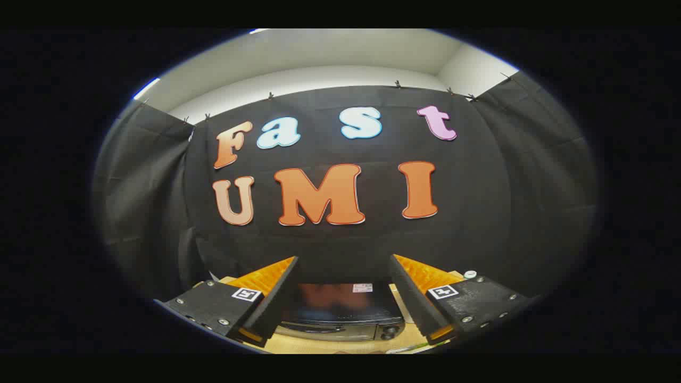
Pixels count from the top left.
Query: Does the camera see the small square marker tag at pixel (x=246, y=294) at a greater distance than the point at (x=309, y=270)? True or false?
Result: false
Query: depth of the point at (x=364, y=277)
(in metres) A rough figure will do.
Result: Estimated at 0.74 metres.
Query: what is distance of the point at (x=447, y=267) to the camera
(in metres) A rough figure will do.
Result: The depth is 0.72 metres.
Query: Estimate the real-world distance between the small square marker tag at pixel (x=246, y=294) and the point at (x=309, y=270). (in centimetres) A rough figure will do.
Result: It's about 78 centimetres.
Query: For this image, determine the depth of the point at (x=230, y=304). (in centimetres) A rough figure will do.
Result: 6 centimetres from the camera.
